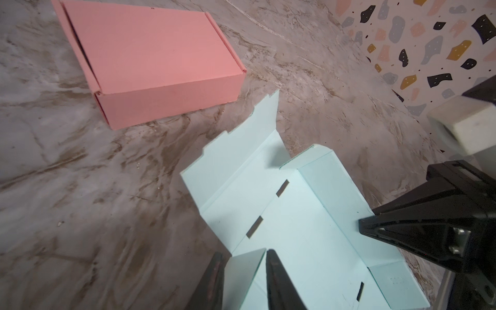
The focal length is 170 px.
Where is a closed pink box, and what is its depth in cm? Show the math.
Pixel: (155, 61)
Opposite edges: (80, 65), (221, 31)
Apparent span = √((221 - 80)² + (65 - 31)²) = 145 px
Actual span ≈ 15.4 cm
Distance = focal length × actual span / apparent span = 170 × 15.4 / 145 = 18.1 cm
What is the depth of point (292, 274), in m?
0.159
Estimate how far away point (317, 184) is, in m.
0.181
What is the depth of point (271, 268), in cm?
7.9
